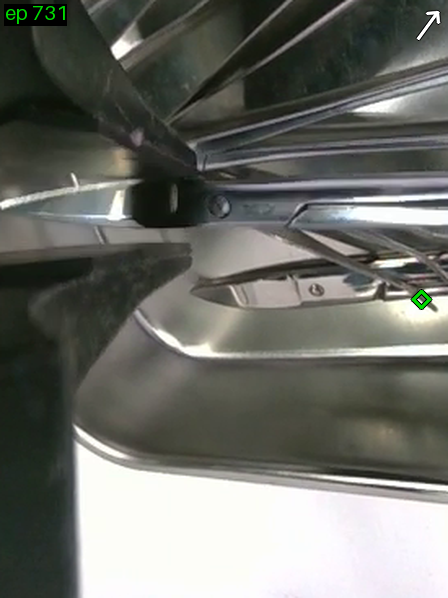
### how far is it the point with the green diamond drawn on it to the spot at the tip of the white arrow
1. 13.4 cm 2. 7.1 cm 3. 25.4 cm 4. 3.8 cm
2.

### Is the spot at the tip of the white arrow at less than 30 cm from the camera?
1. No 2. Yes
2.

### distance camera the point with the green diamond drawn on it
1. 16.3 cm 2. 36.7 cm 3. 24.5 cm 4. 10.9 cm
1.

